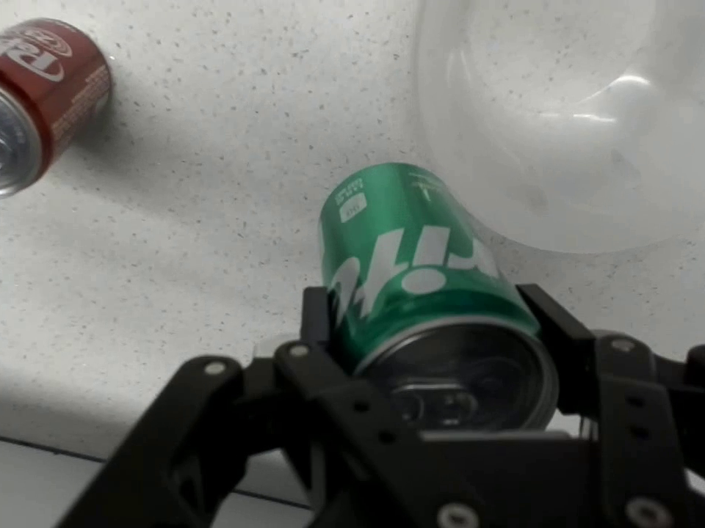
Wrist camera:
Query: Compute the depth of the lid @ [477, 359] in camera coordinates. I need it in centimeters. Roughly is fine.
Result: 13 cm
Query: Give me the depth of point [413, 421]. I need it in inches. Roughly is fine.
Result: 5 in
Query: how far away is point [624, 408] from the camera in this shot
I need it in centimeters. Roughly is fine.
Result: 10 cm
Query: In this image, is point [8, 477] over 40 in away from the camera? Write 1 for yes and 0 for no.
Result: 0
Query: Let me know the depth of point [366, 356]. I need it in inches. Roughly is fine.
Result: 5 in
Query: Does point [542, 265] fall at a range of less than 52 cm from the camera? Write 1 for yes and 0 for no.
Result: 1
